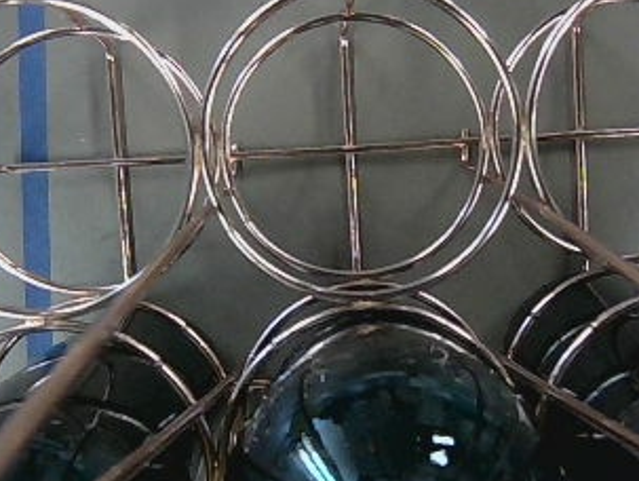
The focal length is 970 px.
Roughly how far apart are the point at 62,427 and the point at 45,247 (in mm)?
164

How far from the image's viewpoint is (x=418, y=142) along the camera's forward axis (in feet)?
1.214

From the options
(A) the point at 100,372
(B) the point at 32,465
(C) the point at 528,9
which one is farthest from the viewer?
(C) the point at 528,9

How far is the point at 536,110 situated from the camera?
1.217 ft

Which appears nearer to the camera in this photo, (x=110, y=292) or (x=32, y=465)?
(x=32, y=465)

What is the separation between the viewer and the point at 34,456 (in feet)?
0.715

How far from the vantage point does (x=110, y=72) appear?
371 mm

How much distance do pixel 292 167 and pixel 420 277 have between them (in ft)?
0.213

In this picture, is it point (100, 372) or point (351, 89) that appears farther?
point (351, 89)

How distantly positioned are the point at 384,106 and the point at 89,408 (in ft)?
0.586

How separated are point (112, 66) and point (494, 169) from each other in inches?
5.89

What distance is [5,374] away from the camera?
384 millimetres

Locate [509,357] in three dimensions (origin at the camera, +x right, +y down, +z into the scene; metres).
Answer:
(0.066, 0.041, 0.336)

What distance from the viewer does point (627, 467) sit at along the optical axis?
23.0 centimetres

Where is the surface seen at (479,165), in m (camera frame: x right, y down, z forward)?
(0.060, -0.028, 0.367)

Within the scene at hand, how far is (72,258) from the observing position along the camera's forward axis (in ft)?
1.249

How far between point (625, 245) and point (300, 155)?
130mm

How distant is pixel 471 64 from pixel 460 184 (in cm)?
4.6

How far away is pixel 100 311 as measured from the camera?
37.8 centimetres

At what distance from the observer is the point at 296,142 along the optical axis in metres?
0.374

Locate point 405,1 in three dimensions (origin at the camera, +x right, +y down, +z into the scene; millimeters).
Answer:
(33, -90, 368)

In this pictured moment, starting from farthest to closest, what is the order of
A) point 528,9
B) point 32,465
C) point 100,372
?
point 528,9 → point 100,372 → point 32,465
